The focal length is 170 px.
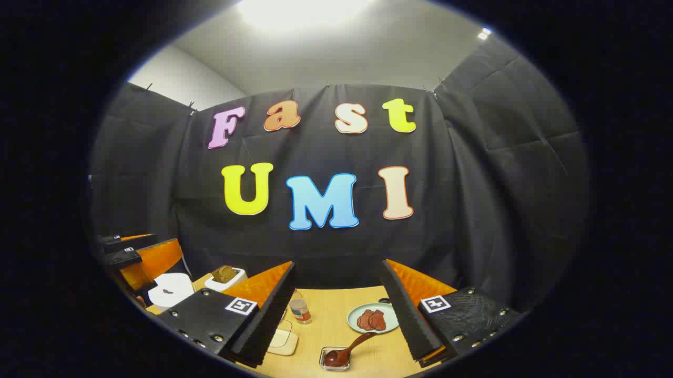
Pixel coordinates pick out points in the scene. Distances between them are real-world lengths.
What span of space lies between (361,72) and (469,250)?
244.9 centimetres

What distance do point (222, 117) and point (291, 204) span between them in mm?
864

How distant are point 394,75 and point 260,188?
231.6 centimetres

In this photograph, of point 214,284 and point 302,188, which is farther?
point 302,188

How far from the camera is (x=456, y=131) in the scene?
31.08 inches

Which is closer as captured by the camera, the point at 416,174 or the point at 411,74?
the point at 416,174

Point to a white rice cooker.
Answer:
[169, 290]

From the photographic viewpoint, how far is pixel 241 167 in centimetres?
82.8

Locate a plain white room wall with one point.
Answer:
[173, 79]

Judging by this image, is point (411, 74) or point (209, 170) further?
point (411, 74)

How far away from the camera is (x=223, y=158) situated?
82.8 centimetres

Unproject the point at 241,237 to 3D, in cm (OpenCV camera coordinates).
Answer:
(-53.0, 28.4, 78.8)

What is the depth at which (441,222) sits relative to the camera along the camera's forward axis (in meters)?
0.778

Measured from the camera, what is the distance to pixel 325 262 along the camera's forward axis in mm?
789

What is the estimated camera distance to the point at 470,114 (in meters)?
0.646

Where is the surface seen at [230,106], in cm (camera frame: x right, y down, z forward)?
(-76.2, -69.2, 86.9)

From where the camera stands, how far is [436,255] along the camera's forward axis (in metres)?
0.754

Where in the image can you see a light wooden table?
(326, 325)

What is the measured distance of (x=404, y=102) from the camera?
3.014 ft

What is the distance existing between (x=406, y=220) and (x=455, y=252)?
40.6cm
